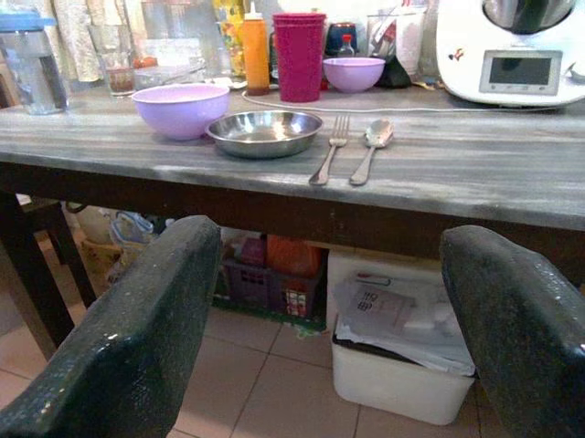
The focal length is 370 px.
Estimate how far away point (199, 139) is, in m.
0.562
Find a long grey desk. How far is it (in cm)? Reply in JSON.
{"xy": [512, 173], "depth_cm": 42.0}
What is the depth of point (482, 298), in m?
0.080
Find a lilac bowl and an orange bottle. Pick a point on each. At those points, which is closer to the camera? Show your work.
Lilac bowl: pixel (181, 109), depth: about 51.3 cm
Orange bottle: pixel (255, 50), depth: about 80.5 cm
Comparison: 51.3 < 80.5
Answer: lilac bowl
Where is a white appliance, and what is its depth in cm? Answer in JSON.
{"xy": [519, 50], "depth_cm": 66.3}
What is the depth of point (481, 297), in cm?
8.0
